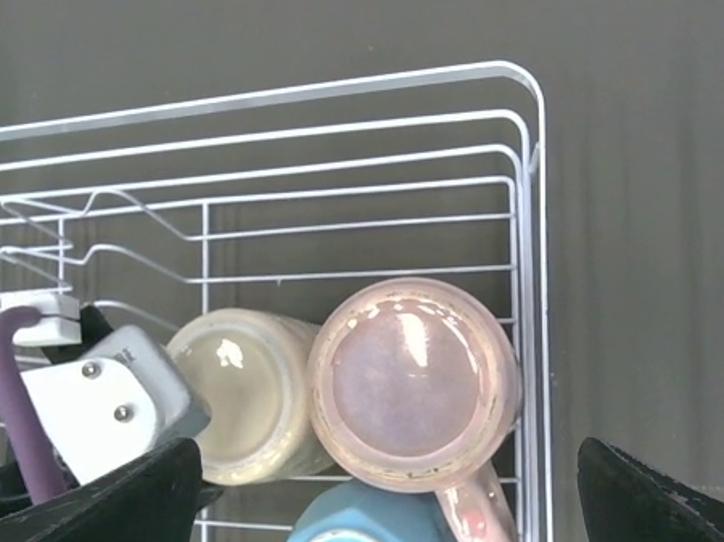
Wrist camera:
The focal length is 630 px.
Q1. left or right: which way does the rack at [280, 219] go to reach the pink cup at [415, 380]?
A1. Right

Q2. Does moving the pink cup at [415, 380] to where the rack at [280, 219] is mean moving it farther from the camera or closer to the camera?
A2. Farther

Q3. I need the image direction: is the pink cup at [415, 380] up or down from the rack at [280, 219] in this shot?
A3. Down

